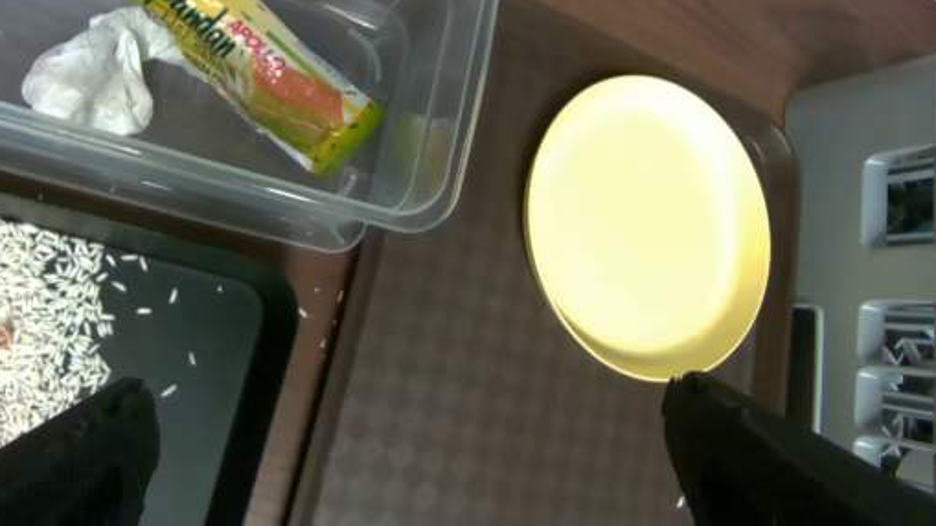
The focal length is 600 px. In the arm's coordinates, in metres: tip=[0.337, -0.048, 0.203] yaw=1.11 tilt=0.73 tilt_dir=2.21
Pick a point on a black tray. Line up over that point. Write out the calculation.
Black tray: pixel (232, 322)
Going straight down, the gripper lands at: (239, 337)
Offset right in the picture ≈ -0.004 m
Offset up in the picture ≈ 0.007 m
Picture right, in the arm's axes = (cos(yaw), sin(yaw)) = (cos(1.11), sin(1.11)) = (0.445, 0.896)
Picture up, in the arm's axes = (-sin(yaw), cos(yaw)) = (-0.896, 0.445)
Move = offset right · picture right + offset up · picture up = -0.004 · (0.445, 0.896) + 0.007 · (-0.896, 0.445) = (-0.008, 0.000) m
Goal = tip + move = (0.337, -0.048) + (-0.008, 0.000) = (0.329, -0.048) m
Length of the move = √((-0.008)² + 0.000²) = 0.008 m
Lined up before moving (within 0.02 m)? 0.008 < 0.02, so yes
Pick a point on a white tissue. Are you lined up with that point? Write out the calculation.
White tissue: pixel (85, 87)
Going straight down, the gripper lands at: (239, 337)
Offset right in the picture ≈ -0.073 m
Offset up in the picture ≈ 0.104 m
Picture right, in the arm's axes = (cos(yaw), sin(yaw)) = (cos(1.11), sin(1.11)) = (0.445, 0.896)
Picture up, in the arm's axes = (-sin(yaw), cos(yaw)) = (-0.896, 0.445)
Move = offset right · picture right + offset up · picture up = -0.073 · (0.445, 0.896) + 0.104 · (-0.896, 0.445) = (-0.126, -0.019) m
Goal = tip + move = (0.337, -0.048) + (-0.126, -0.019) = (0.211, -0.067) m
Length of the move = √((-0.126)² + (-0.019)²) = 0.127 m
Lined up (within 0.02 m)? 0.127 ≥ 0.02, so no
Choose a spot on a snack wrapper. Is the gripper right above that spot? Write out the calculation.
Snack wrapper: pixel (285, 91)
Going straight down, the gripper lands at: (239, 337)
Offset right in the picture ≈ 0.014 m
Offset up in the picture ≈ 0.120 m
Picture right, in the arm's axes = (cos(yaw), sin(yaw)) = (cos(1.11), sin(1.11)) = (0.445, 0.896)
Picture up, in the arm's axes = (-sin(yaw), cos(yaw)) = (-0.896, 0.445)
Move = offset right · picture right + offset up · picture up = 0.014 · (0.445, 0.896) + 0.120 · (-0.896, 0.445) = (-0.101, 0.066) m
Goal = tip + move = (0.337, -0.048) + (-0.101, 0.066) = (0.236, 0.018) m
Length of the move = √((-0.101)² + 0.066²) = 0.121 m
Lined up (within 0.02 m)? 0.121 ≥ 0.02, so no
